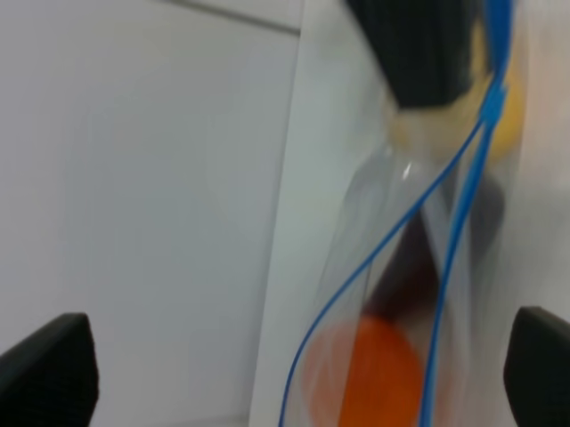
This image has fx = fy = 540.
Question: Any idea how far the spot at pixel <69, 294> is from the spot at pixel <56, 144> (meters)? Leave out the unit.
Answer: 0.113

Question: Find the depth of the spot at pixel <69, 294>. Use meters. Leave out the unit.
Answer: 0.414

Question: Give the depth of the spot at pixel <184, 45> relative to the camera. Use meters. Leave out the unit.
Answer: 0.411

Question: From where this photo was taken, how far away is the spot at pixel <56, 144> (meters)? Leave out the unit.
Answer: 0.389

Question: How much distance separates the camera from the spot at pixel <248, 158> (meters)? Leave out the unit.
Answer: 0.451

Question: So how far away from us is the spot at pixel <132, 179> in this picture (meters)? Leave out the unit.
Answer: 0.415

Question: Guess how far the spot at pixel <212, 231> is from the lens. Use meters. Leave out the unit.
Answer: 0.452

